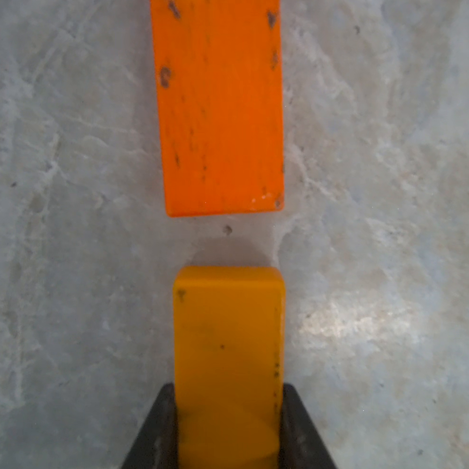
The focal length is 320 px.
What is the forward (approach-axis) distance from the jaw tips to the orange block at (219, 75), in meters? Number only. 0.016
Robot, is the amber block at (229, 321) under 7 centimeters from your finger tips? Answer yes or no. yes
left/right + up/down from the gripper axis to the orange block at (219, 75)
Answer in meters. 0.002 to the left; 0.082 up
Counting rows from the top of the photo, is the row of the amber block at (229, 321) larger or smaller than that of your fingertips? smaller
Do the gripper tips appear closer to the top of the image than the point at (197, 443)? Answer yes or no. yes
